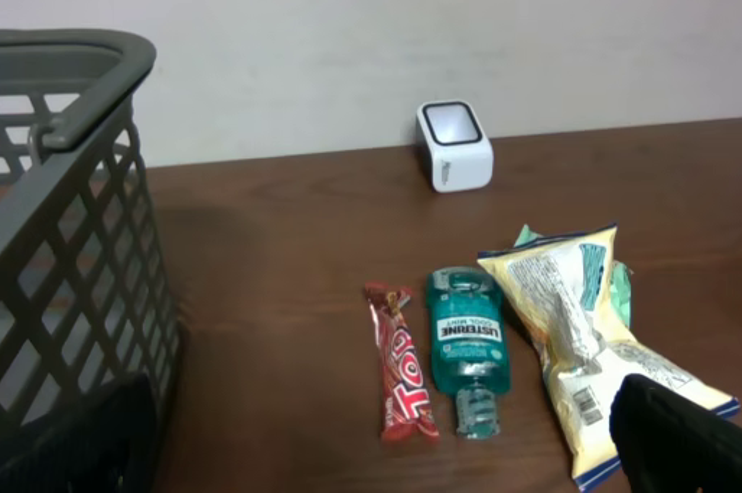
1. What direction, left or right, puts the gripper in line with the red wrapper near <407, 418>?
For the red wrapper near <407, 418>, it's right.
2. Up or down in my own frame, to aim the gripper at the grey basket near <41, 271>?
Move down.
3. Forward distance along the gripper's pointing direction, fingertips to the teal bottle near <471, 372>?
Roughly 231mm.
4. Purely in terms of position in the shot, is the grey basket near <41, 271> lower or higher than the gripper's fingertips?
The grey basket near <41, 271> is higher in the shot.
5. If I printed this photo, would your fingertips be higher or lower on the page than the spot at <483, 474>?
The fingertips are higher in the photo.
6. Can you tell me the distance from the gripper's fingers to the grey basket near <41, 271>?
It's 190mm.
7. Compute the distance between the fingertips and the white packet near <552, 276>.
Roughly 332mm.
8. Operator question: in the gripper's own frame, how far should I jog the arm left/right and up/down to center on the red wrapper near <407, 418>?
Move 22mm to the right and 223mm down.
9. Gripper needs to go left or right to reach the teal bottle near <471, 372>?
My answer: right.
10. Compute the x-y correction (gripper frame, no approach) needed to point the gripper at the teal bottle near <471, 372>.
It's 76mm to the right and 205mm down in the gripper's frame.
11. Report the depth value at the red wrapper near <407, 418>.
Approximately 371mm.
